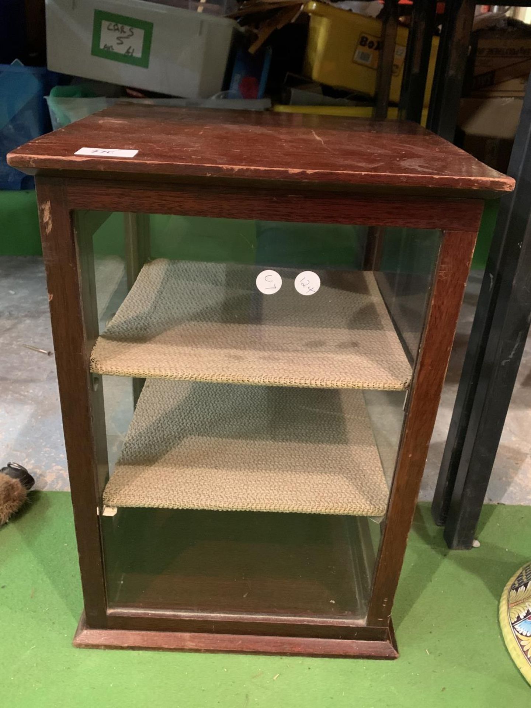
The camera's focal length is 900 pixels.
Find the depth of the cabinet wooden frame at (90, 396). In inches, please. Answer in a sentence.

From where the picture was taken, the cabinet wooden frame at (90, 396) is about 34.2 inches away.

Give the range difference of point (507, 336) relative to the wooden cabinet top at (259, 153). In inches, please. Answer in a sentence.

The front-to-back separation from the wooden cabinet top at (259, 153) back to point (507, 336) is 8.3 inches.

Which is nearest the camera out of point (316, 528) and point (302, 332)? Answer in a sentence.

Comparing point (316, 528) with point (302, 332), the nearer to the camera is point (302, 332).

Straight-line distance, the cabinet wooden frame at (90, 396) to the vintage wooden display cabinet at (250, 364)? In inches, please. Answer in a sentence.

From the cabinet wooden frame at (90, 396) to the vintage wooden display cabinet at (250, 364) it is 6.2 inches.

Find the depth of the vintage wooden display cabinet at (250, 364). In inches, please. Answer in a sentence.

From where the picture was taken, the vintage wooden display cabinet at (250, 364) is about 34.7 inches away.

Calculate the distance from the wooden cabinet top at (259, 153) to point (379, 589). In inches, please. Reply in plain English.

Straight-line distance, the wooden cabinet top at (259, 153) to point (379, 589): 19.0 inches.

distance camera point (379, 589)
In inches, please. Answer in a sentence.

Along the camera's viewing axis, point (379, 589) is 38.1 inches out.

